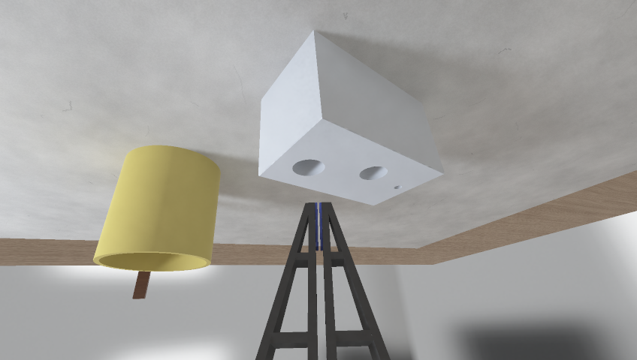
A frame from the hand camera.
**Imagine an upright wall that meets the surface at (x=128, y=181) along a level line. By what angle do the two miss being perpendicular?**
90°

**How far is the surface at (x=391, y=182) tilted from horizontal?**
2°

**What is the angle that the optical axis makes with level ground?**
27°

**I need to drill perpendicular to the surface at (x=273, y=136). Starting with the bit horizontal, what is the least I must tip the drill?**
0°

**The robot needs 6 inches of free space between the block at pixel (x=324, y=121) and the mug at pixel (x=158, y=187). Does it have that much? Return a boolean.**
false

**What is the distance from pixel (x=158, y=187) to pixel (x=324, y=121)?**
7 inches

